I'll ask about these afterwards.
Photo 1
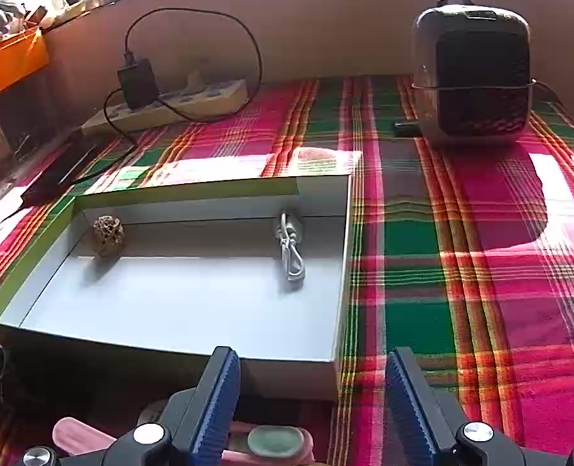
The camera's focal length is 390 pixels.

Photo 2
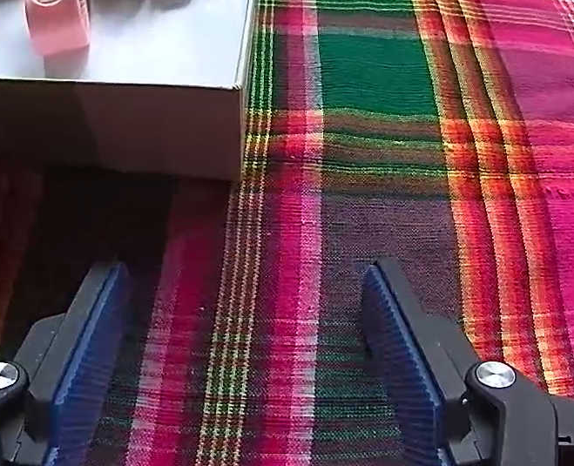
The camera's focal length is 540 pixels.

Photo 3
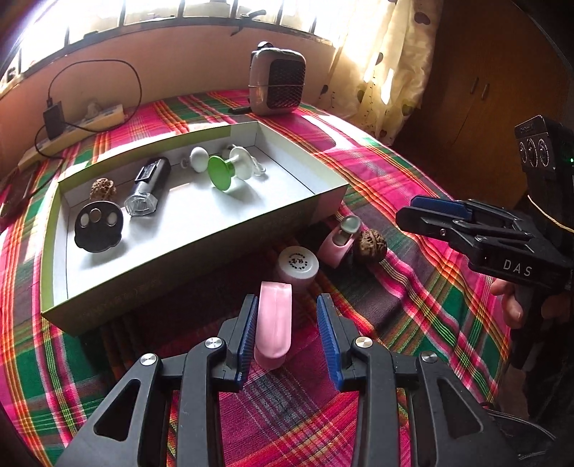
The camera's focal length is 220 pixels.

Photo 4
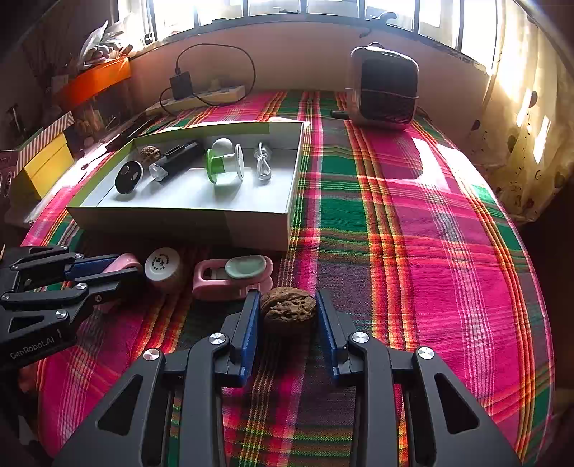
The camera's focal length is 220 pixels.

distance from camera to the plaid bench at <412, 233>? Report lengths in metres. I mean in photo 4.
0.159 m
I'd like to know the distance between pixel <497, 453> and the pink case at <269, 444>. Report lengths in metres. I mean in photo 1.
0.103 m
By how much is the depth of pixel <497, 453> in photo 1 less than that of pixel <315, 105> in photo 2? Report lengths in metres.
0.096 m
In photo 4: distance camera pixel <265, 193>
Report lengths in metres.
0.191 m
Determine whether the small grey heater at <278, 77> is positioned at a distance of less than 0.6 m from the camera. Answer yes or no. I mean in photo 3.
Yes
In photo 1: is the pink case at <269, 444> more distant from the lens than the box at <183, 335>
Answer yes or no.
No
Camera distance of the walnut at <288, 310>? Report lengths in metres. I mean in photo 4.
0.104 m
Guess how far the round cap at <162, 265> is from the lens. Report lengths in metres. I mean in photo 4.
0.125 m
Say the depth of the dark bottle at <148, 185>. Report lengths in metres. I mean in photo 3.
0.154 m
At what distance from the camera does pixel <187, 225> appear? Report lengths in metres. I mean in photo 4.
0.139 m
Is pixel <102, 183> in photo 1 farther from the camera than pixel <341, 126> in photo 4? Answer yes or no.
Yes
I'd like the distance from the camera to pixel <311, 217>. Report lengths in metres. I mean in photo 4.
0.172 m
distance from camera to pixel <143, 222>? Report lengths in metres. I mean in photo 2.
0.136 m
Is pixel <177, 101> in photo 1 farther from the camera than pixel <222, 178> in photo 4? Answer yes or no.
Yes
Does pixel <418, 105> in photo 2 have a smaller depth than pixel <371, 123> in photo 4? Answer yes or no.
Yes
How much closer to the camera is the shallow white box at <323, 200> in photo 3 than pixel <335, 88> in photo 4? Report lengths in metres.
0.285 m
